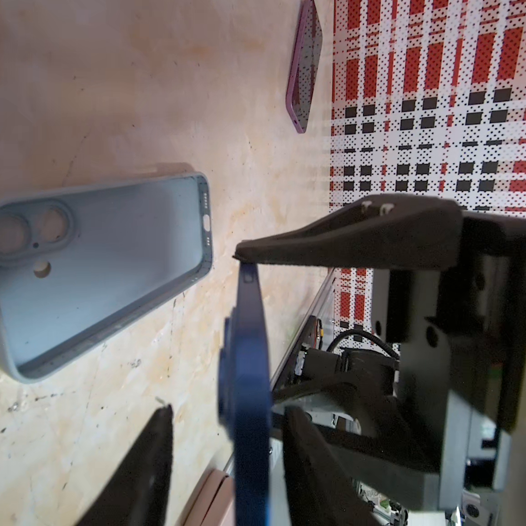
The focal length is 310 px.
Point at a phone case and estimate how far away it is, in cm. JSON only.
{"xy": [107, 263], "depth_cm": 16.6}
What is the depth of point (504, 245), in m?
0.105
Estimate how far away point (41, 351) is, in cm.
13.9
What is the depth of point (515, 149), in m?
0.522
